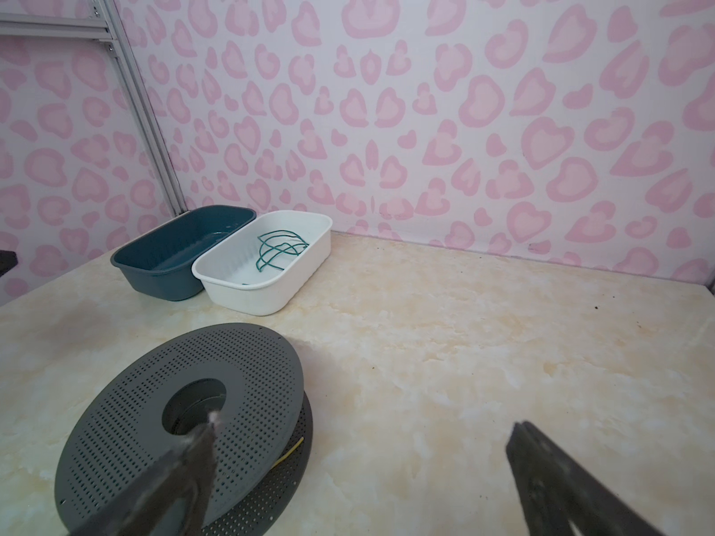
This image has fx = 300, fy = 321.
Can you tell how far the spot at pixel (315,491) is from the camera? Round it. I'd estimate 27 cm.
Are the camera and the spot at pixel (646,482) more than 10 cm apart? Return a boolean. true
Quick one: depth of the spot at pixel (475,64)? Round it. About 48 cm from the camera.
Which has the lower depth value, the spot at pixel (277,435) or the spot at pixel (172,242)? The spot at pixel (277,435) sits closer.
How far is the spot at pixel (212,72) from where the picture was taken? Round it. 66 cm.
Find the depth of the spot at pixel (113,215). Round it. I'd estimate 75 cm.
